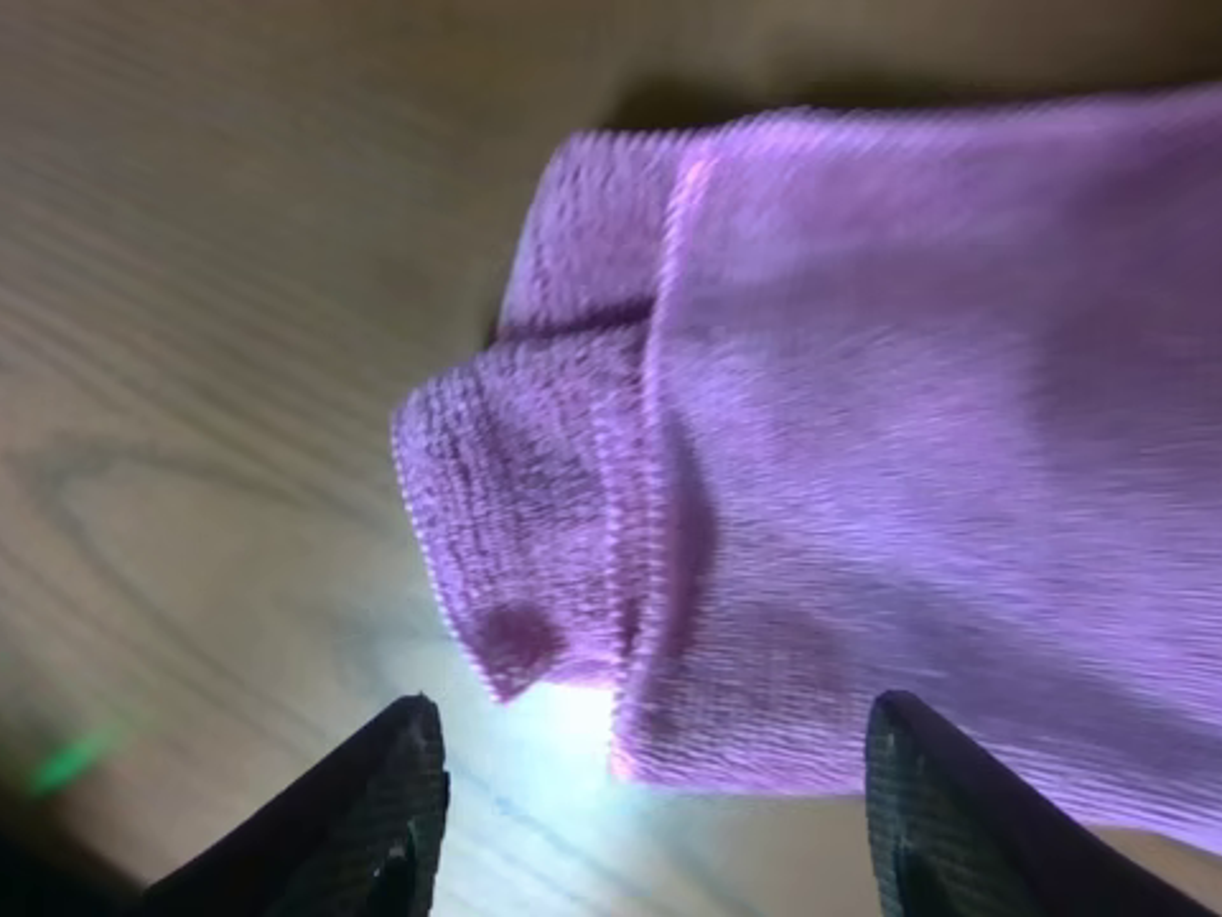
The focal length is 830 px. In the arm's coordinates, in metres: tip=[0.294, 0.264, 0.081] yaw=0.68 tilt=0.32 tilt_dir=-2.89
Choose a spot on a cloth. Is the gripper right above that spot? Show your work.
Cloth: at (948, 408)
Where the gripper would land: (754, 523)
Offset right in the picture ≈ 0.034 m
Offset up in the picture ≈ 0.026 m
Picture right, in the arm's axes = (cos(yaw), sin(yaw)) = (cos(0.68), sin(0.68)) = (0.778, 0.629)
Picture up, in the arm's axes = (-sin(yaw), cos(yaw)) = (-0.629, 0.778)
Move = offset right · picture right + offset up · picture up = 0.034 · (0.778, 0.629) + 0.026 · (-0.629, 0.778) = (0.010, 0.042) m
Target = tip + move = (0.294, 0.264) + (0.010, 0.042) = (0.304, 0.306) m
Length of the move = √(0.010² + 0.042²) = 0.043 m
Lined up (within 0.02 m)? 0.043 ≥ 0.02, so no
